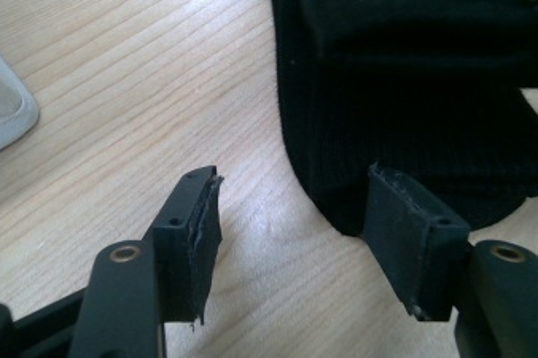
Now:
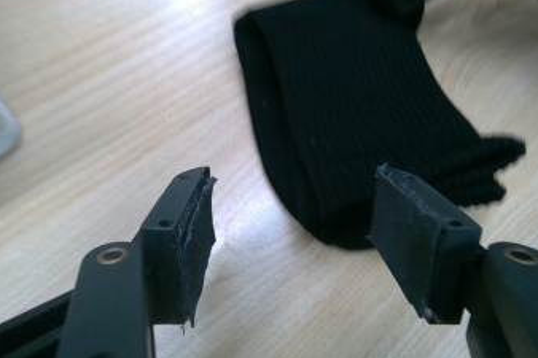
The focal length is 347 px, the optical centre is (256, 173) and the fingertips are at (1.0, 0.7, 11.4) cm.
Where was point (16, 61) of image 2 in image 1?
[32, 33]
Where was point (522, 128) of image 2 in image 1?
out of view
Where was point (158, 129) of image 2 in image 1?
[186, 102]
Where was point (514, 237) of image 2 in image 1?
out of view
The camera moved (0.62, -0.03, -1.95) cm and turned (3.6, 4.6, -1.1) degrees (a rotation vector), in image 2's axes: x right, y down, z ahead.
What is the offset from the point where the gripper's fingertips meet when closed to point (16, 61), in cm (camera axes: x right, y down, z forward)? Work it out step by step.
Match in image 1: (32, 33)
Lens distortion: small
Corrected for the turn = (32, 33) rotated by (-3.6, -4.6, 1.1) degrees = (-1, 46)
Disparity in x = -1 − 16 = -17 px
Pixels from centre = -1 − 256 = -257 px
Depth = (focal length × move right − pixels from centre × move ahead) ÷ disparity = (347 × 0.62 − (-257) × (-1.95)) ÷ (-17) = (215.14 − 501.15) ÷ (-17) = -286.01 ÷ (-17) = 16.8 cm
Right of the camera ≈ -11.8 cm
Down from the camera ≈ -5.5 cm
Offset = (right, down, depth) − fingertips = (-11.8, -5.5, 16.8) − (1.0, 0.7, 11.4) = (-12.8, -6.2, 5.4) cm
Between the fingers? no
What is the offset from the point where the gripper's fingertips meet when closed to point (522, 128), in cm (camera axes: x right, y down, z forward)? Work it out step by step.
Match in image 1: out of view, so can't triangulate
Estimated depth ≈ 17.0 cm
Right of the camera ≈ 13.2 cm
Down from the camera ≈ -2.3 cm
Offset = (right, down, depth) − fingertips = (13.2, -2.3, 17.0) − (1.0, 0.7, 11.4) = (12.2, -3.0, 5.6) cm
Between the fingers? no
